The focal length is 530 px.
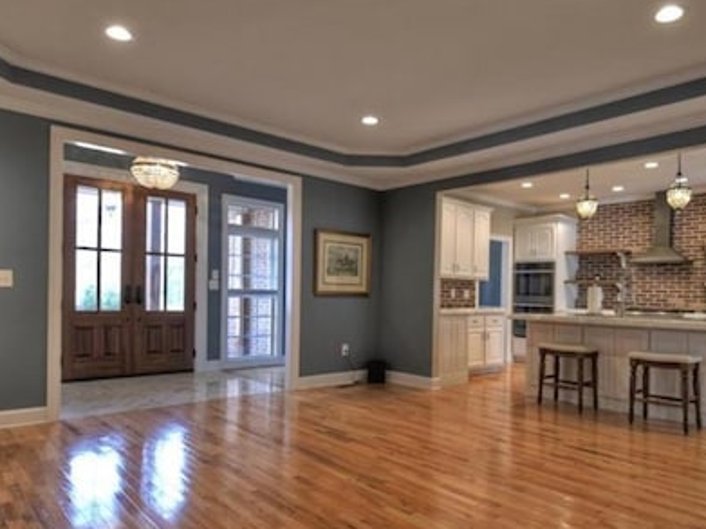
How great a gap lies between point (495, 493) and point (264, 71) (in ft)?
10.9

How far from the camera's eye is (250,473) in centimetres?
328

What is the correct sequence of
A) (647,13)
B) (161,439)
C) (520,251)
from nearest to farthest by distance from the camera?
(647,13), (161,439), (520,251)

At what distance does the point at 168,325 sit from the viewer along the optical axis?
7400 millimetres

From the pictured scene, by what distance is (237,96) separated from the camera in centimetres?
464

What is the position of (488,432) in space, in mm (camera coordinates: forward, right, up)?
(4230, 1131, -1396)

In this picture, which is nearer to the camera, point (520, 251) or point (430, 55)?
point (430, 55)

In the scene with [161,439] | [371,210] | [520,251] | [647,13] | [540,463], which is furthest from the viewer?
[520,251]

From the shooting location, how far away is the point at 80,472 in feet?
11.0

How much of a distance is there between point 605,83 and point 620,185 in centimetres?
350

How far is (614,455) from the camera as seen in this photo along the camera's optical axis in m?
3.55

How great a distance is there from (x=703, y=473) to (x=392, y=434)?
221cm

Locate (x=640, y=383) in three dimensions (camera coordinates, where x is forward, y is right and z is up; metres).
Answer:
(4.84, 2.79, -1.16)

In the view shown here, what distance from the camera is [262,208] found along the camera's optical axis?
8.30 meters

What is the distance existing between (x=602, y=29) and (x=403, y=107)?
191cm

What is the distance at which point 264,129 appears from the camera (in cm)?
553

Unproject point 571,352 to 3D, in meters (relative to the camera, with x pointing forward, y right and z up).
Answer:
(5.00, 2.17, -0.88)

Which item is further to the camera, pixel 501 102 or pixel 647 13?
pixel 501 102

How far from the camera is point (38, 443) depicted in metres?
4.00

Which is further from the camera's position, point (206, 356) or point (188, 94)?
point (206, 356)

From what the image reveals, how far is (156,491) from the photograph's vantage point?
302 cm

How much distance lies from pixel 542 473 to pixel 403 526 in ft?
3.89

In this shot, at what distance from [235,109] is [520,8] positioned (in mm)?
2871
